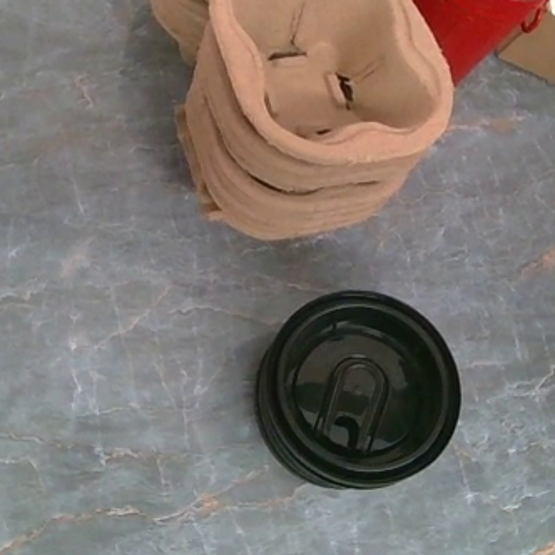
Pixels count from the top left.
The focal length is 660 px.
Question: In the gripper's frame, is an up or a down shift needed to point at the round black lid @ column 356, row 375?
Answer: You'd move down.

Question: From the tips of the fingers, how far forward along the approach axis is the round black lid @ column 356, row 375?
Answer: It's 7.2 inches.

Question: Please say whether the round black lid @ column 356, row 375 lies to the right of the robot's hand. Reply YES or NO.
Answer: YES

